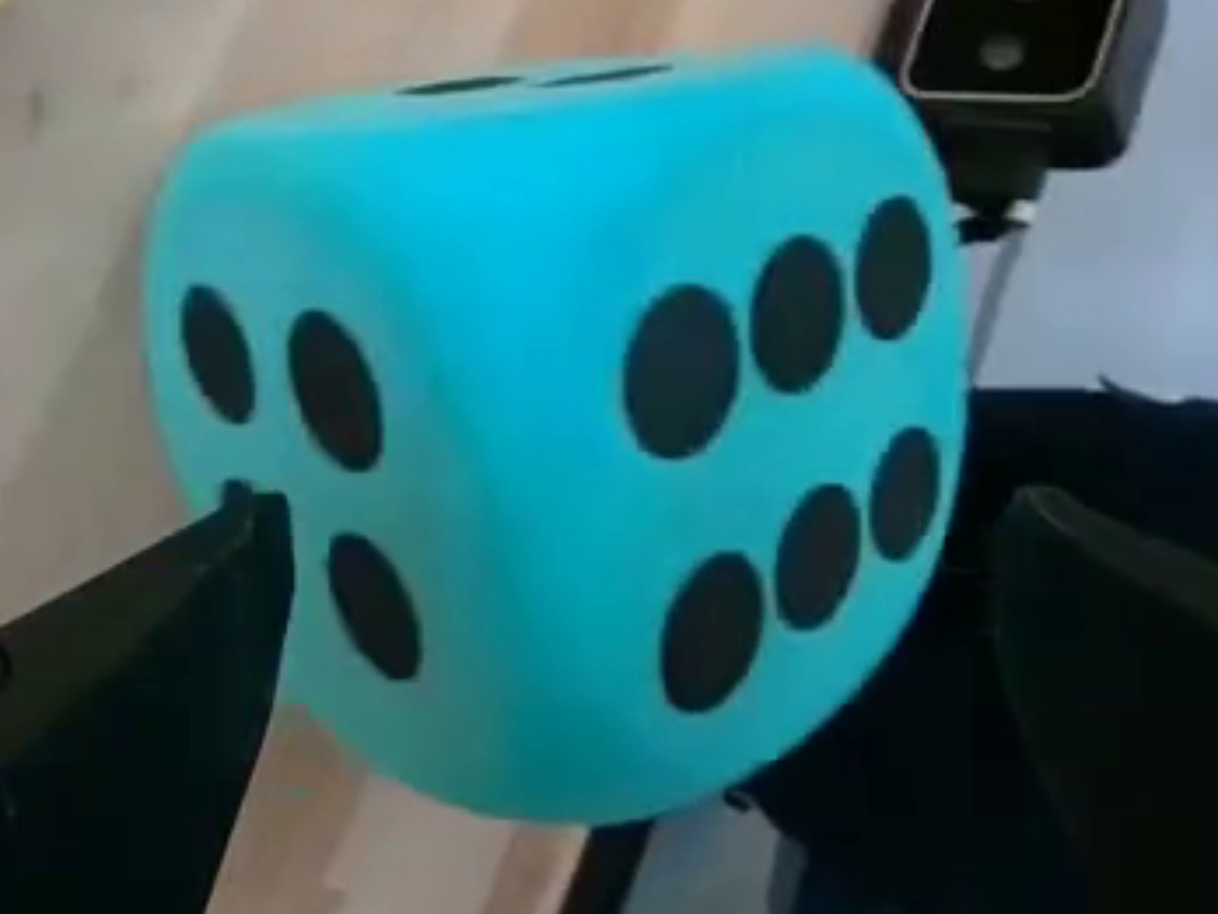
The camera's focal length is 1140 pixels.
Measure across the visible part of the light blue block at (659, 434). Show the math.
True span ≈ 10.0 cm
Endpoints: (191, 497), (965, 394)
Span in the image = √((965 − 191)² + (497 − 394)²) = 781 px
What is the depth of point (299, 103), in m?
0.166
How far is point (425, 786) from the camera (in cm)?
12.7
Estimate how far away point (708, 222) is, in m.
0.111
